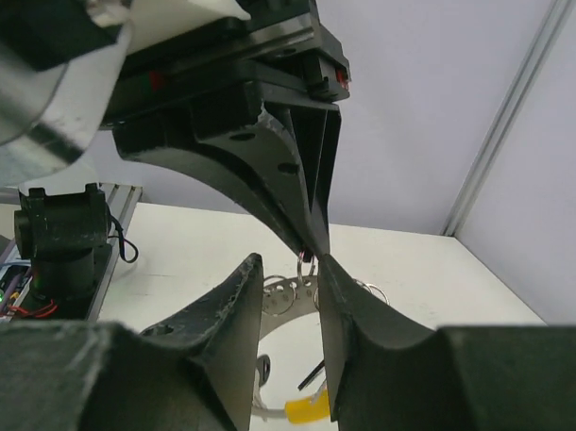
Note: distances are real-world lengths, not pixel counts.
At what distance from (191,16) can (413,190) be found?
2.682ft

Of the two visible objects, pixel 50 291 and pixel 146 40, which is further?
pixel 50 291

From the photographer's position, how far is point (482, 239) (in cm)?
82.0

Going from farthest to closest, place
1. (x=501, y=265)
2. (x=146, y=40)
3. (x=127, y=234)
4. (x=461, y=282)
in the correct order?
(x=501, y=265) → (x=461, y=282) → (x=127, y=234) → (x=146, y=40)

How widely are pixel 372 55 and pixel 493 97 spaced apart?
29.8 cm

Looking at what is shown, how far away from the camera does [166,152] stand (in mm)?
116

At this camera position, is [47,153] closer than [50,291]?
Yes

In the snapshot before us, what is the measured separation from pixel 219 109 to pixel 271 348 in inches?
15.26

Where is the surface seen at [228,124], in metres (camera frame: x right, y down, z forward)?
(-0.017, -0.025, 0.102)

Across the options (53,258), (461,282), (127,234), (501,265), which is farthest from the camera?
(501,265)

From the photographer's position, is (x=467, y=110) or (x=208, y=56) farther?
(x=467, y=110)

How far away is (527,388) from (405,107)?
0.782 m

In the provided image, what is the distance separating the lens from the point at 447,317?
575mm

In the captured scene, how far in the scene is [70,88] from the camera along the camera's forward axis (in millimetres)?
61

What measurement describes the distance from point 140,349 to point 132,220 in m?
0.628

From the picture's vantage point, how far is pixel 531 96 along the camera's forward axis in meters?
0.737

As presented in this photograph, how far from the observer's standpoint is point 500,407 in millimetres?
29

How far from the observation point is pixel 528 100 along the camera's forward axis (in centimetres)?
74.1

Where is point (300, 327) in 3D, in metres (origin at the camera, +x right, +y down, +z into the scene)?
(0.017, 0.148, 0.482)

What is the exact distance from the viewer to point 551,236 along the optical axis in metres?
0.661

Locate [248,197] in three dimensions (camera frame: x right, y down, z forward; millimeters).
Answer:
(-16, -7, 155)

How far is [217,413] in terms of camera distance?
0.216 ft

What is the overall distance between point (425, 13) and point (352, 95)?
19.1 centimetres
